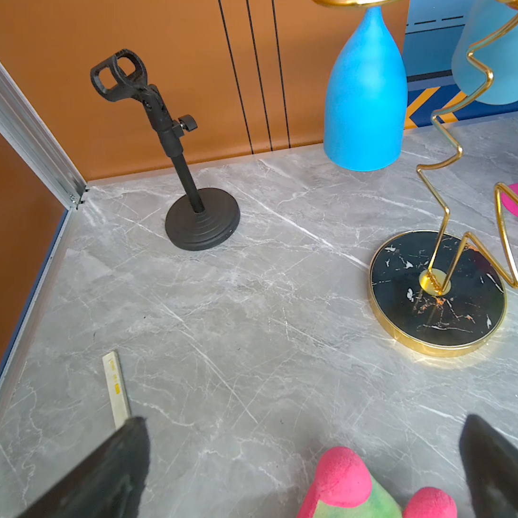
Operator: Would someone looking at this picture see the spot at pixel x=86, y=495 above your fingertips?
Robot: No
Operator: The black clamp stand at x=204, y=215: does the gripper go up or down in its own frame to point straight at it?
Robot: Down
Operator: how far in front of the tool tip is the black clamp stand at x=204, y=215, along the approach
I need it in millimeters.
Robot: 386 millimeters
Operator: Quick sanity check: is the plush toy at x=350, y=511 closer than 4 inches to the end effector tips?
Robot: No
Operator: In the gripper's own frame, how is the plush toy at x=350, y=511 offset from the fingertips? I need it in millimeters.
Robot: Right 34 millimeters / down 171 millimeters / forward 65 millimeters
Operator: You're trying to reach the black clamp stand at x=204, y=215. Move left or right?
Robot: Left
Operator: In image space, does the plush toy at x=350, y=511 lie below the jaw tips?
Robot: Yes
